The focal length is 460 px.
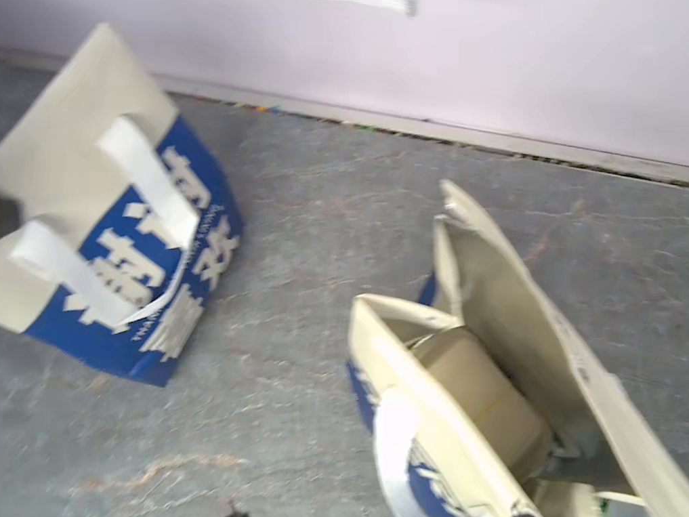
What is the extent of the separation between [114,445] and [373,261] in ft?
1.105

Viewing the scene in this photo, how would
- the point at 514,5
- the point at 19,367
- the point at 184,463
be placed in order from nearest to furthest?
the point at 514,5 → the point at 184,463 → the point at 19,367

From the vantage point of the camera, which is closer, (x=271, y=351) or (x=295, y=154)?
(x=271, y=351)

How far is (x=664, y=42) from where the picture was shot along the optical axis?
0.430 meters

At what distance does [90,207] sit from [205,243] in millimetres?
135

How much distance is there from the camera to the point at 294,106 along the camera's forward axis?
2.076 feet

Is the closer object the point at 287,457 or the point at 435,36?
the point at 287,457

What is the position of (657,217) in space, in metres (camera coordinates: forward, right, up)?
(0.539, 0.387, 0.047)

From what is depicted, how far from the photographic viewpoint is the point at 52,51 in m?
0.692

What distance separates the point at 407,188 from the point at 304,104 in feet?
0.598

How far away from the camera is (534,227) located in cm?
54.6

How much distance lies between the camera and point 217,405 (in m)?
0.496

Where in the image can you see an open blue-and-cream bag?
(494, 383)

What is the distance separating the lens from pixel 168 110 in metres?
0.380

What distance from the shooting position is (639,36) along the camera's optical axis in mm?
432

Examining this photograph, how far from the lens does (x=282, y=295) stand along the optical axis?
53.6 centimetres

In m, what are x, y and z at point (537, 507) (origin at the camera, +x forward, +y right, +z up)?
(0.259, 0.117, -0.140)

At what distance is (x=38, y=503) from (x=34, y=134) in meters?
0.372
